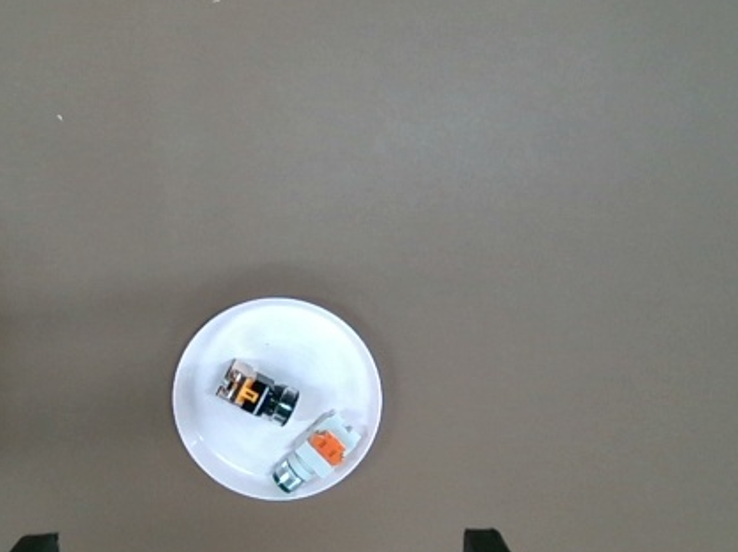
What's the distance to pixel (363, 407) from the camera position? 61.4 cm.
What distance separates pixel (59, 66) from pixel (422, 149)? I get 32.0 cm.
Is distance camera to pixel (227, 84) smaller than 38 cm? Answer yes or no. No
